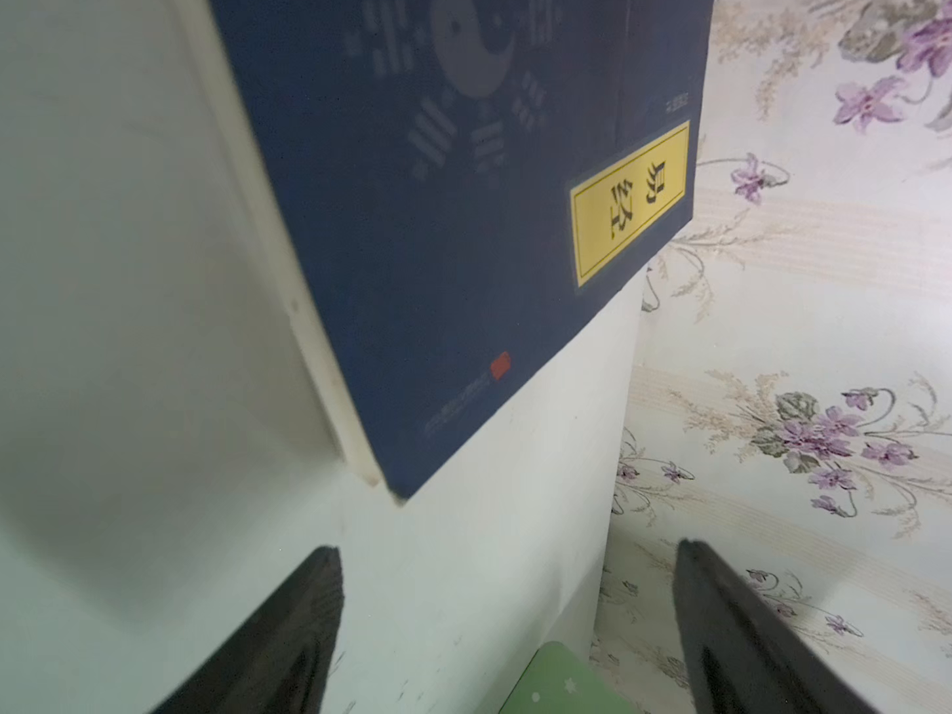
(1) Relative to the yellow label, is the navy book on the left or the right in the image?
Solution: Left.
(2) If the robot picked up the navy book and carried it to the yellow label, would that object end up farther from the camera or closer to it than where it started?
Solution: Farther.
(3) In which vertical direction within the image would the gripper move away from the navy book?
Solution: Down.
